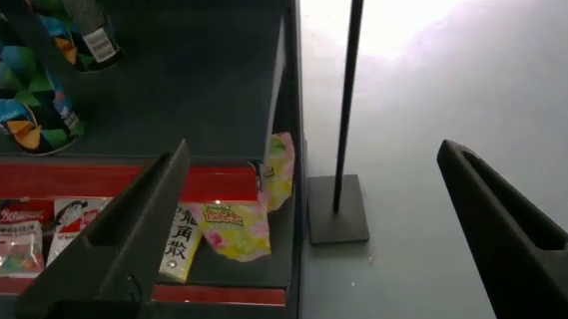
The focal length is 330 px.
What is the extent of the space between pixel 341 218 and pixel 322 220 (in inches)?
2.83

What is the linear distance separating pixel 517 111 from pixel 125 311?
1.925 metres

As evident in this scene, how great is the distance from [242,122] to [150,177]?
0.239 metres

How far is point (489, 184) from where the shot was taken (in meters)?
0.101

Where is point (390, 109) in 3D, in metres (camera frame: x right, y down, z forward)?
(0.514, -0.240, 1.570)

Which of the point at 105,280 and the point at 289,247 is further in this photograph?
the point at 289,247

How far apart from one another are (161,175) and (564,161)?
1.844 m

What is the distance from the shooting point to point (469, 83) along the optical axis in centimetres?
166.4

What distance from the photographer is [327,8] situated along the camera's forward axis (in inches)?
77.98

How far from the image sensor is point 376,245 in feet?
4.021

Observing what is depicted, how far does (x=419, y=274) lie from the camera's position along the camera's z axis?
117.4cm

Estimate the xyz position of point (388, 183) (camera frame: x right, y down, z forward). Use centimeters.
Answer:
(43.8, 10.3, 136.2)

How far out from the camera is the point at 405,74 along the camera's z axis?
1.687m

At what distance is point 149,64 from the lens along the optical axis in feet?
1.360

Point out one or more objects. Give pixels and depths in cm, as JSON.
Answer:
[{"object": "green cans", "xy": [18, 93], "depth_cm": 28.4}]

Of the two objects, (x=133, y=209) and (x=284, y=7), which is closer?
(x=133, y=209)

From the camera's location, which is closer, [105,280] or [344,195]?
[105,280]

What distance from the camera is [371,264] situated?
1187mm
